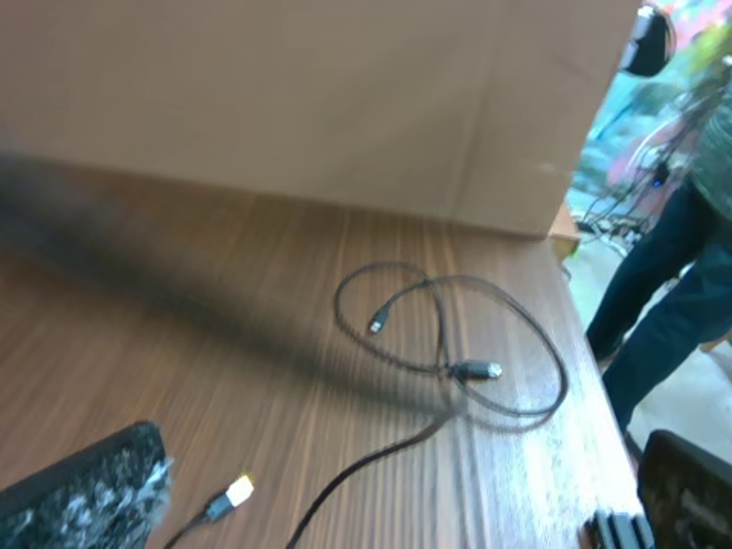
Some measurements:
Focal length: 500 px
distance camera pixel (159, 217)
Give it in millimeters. 603 mm
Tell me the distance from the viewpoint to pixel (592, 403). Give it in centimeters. 46.6 cm
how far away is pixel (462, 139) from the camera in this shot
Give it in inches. 23.5 in
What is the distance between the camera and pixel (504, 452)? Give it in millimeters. 416 mm
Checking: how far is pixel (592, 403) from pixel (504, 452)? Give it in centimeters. 11.8 cm
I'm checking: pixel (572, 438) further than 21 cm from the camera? yep
